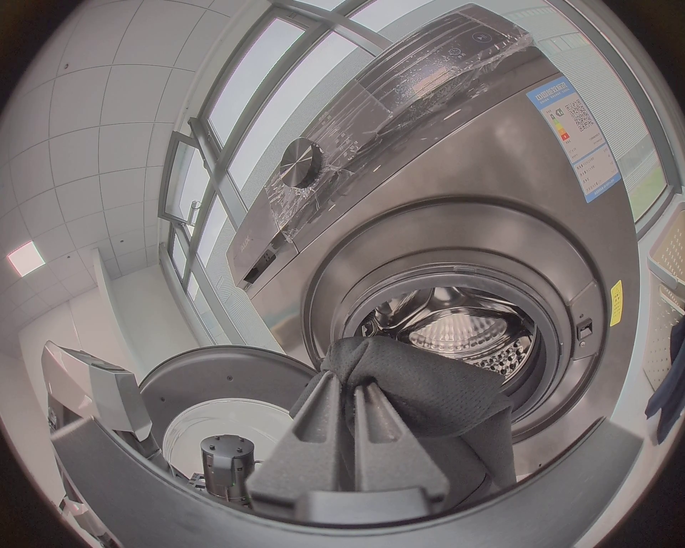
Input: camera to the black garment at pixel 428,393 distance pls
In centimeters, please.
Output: 6.7 cm
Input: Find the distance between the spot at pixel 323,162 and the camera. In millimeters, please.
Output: 182 mm
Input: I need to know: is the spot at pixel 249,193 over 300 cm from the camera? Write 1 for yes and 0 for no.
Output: 0
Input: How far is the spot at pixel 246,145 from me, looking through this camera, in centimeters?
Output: 123.5 cm
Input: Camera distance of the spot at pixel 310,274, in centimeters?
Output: 25.6 cm
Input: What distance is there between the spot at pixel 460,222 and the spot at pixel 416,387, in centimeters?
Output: 15.0 cm
